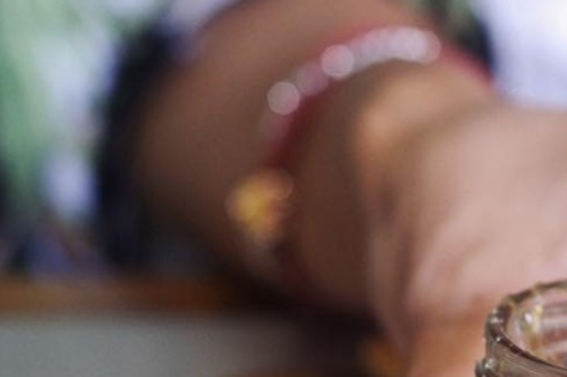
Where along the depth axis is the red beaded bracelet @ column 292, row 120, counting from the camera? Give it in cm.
The red beaded bracelet @ column 292, row 120 has a depth from the camera of 61.9 centimetres.

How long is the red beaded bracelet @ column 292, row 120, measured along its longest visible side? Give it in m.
Judging from the image, the red beaded bracelet @ column 292, row 120 is about 0.067 metres long.

